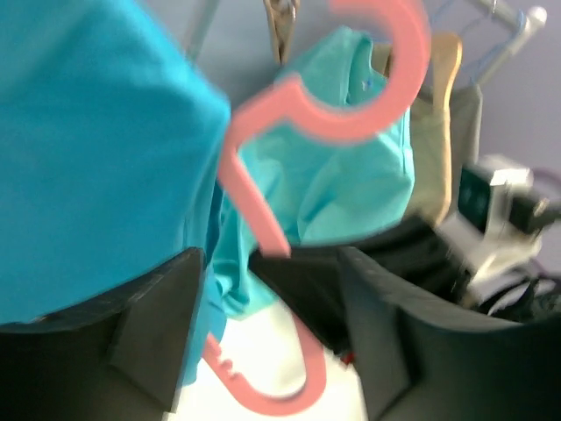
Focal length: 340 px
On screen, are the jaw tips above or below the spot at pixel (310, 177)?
below
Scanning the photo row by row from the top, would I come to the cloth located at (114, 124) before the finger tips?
yes
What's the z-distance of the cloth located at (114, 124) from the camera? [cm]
16.9 centimetres
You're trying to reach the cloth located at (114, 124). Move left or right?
left
